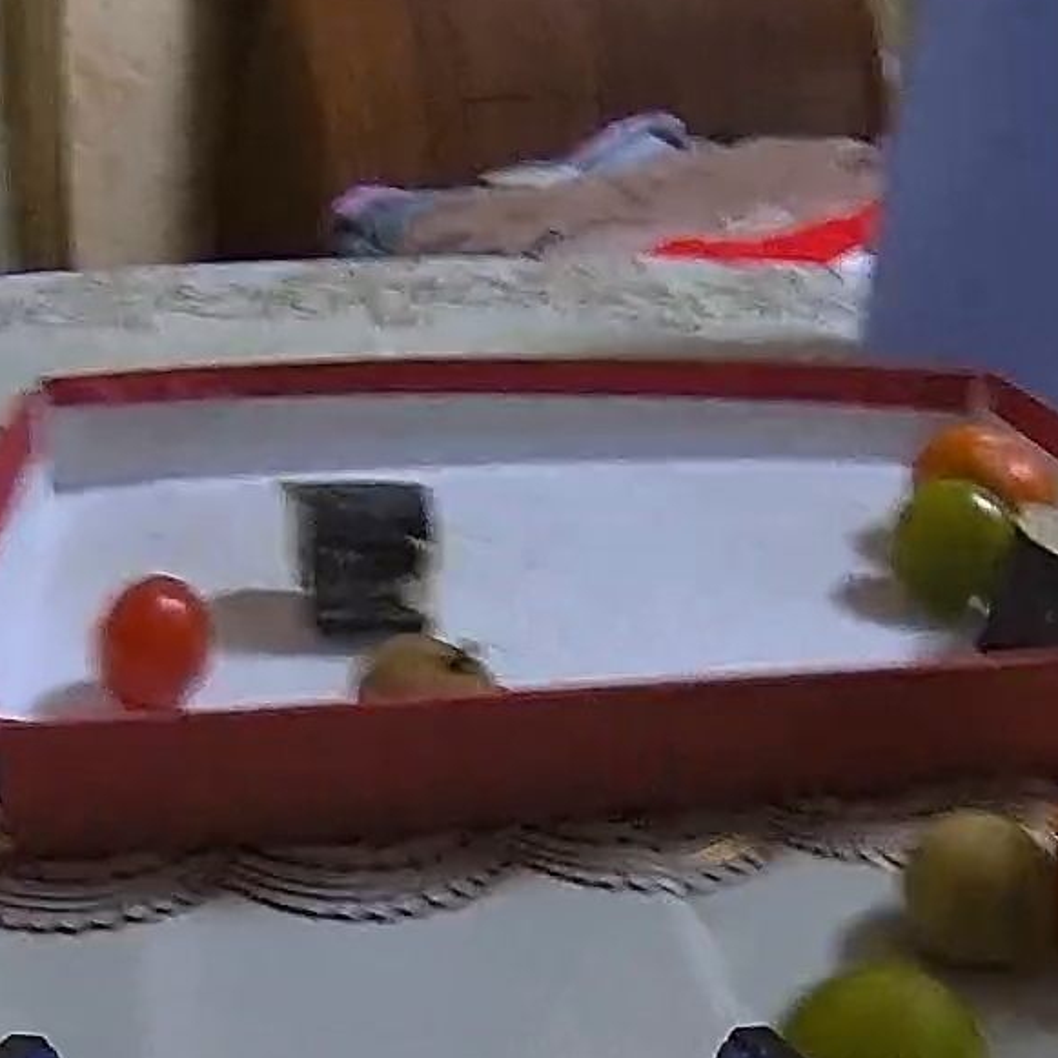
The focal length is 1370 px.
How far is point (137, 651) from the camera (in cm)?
27.8
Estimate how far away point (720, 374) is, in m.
0.42
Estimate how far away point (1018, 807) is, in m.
0.27
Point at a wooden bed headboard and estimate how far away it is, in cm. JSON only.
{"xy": [428, 10], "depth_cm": 133.7}
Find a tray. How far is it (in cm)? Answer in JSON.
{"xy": [681, 618], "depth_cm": 33.5}
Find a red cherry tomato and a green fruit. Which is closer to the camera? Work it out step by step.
Red cherry tomato: at (155, 634), depth ≈ 27.8 cm
Green fruit: at (955, 536), depth ≈ 32.7 cm
Compare the depths: 27.8 < 32.7
Closer to the camera: red cherry tomato
